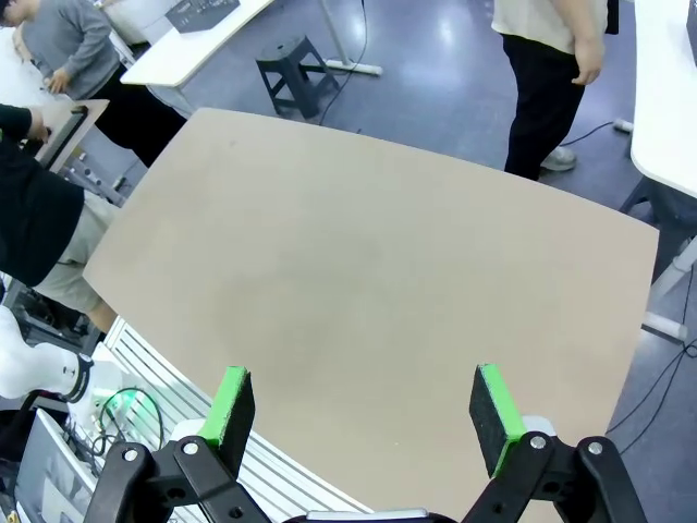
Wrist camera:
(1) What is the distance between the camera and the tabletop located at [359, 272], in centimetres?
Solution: 66.6cm
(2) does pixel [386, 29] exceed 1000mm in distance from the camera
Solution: yes
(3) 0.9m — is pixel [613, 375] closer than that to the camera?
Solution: yes
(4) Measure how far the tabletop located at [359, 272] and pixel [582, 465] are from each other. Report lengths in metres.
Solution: 0.587m
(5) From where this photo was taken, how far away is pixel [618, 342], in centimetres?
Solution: 48.8cm
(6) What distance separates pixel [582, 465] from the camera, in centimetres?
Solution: 8.4cm
